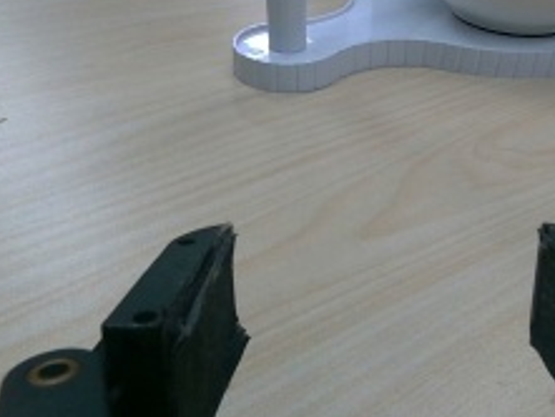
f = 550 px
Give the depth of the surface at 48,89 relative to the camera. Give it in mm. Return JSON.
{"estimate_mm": 284}
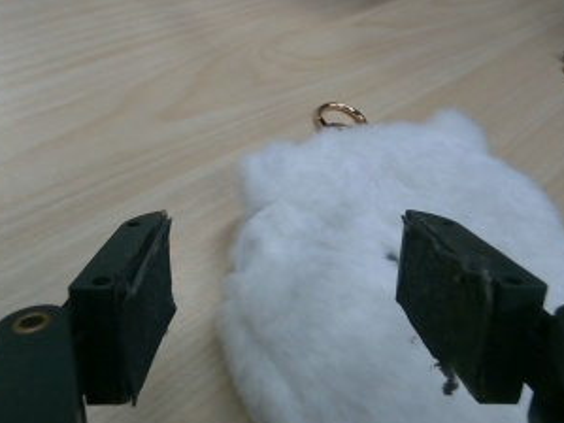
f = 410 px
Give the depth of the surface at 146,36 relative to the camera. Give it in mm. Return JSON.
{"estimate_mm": 213}
